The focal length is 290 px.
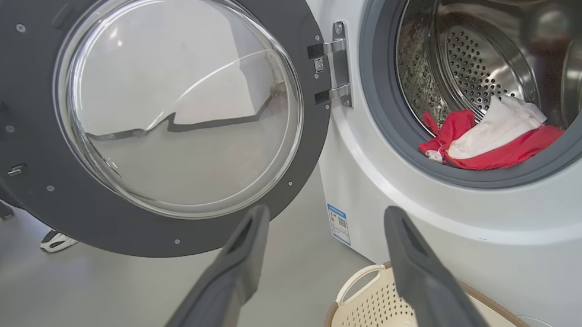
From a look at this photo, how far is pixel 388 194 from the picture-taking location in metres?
0.505

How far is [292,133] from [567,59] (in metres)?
0.504

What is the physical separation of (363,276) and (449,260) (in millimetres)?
143

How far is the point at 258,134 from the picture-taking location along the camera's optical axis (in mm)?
455

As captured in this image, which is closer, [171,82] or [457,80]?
[171,82]

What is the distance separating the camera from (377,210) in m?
0.545

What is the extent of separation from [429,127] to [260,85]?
0.305 metres

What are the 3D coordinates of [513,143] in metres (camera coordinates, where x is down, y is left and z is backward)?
(-0.027, -0.295, -0.357)

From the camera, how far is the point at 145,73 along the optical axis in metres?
0.364

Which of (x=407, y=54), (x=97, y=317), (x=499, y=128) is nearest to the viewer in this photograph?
(x=499, y=128)

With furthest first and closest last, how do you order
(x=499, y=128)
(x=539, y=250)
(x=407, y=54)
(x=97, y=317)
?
1. (x=97, y=317)
2. (x=407, y=54)
3. (x=499, y=128)
4. (x=539, y=250)

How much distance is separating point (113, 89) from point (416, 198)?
1.515ft

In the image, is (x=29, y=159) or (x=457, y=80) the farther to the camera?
(x=457, y=80)

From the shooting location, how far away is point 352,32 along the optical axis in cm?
44.1

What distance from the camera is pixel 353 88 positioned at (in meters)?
0.491

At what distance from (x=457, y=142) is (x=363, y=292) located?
0.924 ft

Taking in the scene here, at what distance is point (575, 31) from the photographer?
0.430 meters

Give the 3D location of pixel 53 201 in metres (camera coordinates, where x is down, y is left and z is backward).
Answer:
(0.044, 0.275, -0.351)

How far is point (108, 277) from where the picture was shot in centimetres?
76.7

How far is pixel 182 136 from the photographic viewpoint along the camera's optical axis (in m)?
0.404

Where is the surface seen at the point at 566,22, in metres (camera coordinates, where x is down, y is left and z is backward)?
(-0.240, -0.465, -0.435)

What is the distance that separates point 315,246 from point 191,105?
50.3 cm

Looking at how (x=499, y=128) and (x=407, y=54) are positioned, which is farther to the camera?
(x=407, y=54)
